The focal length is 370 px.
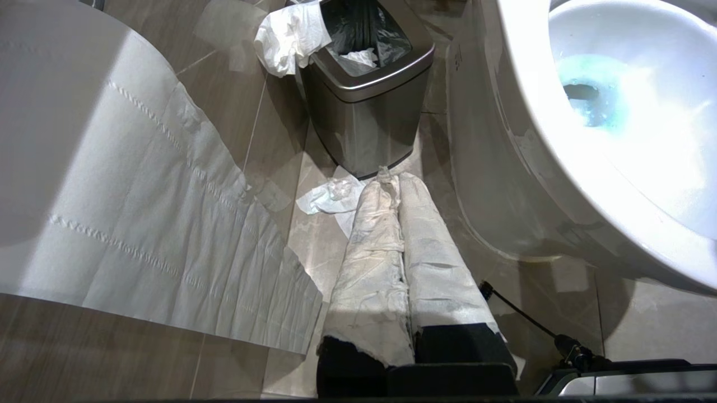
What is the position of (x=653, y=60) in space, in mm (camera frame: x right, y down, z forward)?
(427, -212, 529)

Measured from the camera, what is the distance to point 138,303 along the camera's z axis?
0.503 feet

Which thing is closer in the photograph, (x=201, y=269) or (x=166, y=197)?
(x=166, y=197)

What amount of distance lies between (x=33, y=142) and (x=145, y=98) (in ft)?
0.140

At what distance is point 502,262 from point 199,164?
0.689 metres

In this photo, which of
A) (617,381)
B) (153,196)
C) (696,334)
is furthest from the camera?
(696,334)

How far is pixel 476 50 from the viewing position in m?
0.696

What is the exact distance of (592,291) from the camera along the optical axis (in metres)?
0.727

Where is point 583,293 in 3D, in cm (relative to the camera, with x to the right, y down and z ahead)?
(44.6, 17.7, 72.6)

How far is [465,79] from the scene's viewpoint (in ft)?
2.501

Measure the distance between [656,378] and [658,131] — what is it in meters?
0.331

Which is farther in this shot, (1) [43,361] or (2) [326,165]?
(2) [326,165]

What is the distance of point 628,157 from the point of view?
0.520m

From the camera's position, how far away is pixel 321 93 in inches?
23.28

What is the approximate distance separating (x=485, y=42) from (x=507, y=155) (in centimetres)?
15.1

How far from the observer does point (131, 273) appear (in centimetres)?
14.7

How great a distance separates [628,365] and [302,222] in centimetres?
59.2

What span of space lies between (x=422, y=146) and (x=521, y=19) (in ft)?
1.528

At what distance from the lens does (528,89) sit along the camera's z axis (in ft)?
1.209

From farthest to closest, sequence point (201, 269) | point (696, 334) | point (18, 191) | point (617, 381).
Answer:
point (696, 334)
point (617, 381)
point (201, 269)
point (18, 191)

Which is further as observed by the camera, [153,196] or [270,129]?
[270,129]

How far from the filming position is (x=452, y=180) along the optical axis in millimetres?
824

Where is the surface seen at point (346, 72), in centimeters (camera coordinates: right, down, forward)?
(-2.2, -20.2, 55.1)
